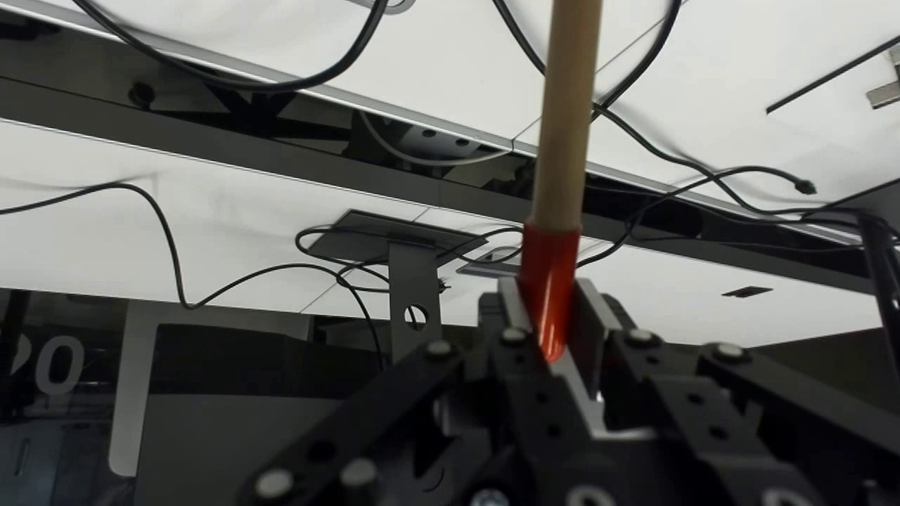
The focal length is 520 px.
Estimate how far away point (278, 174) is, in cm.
57.6
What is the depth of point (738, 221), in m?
0.759
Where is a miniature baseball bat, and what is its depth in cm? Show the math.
Location: (569, 119)
Edges: (535, 176), (584, 182)
Apparent span = √((584 - 535)² + (182 - 176)²) = 49 px
Actual span ≈ 1.5 cm
Distance from the camera = focal length × actual span / apparent span = 520 × 1.5 / 49 = 15.9 cm
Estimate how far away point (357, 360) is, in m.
0.754
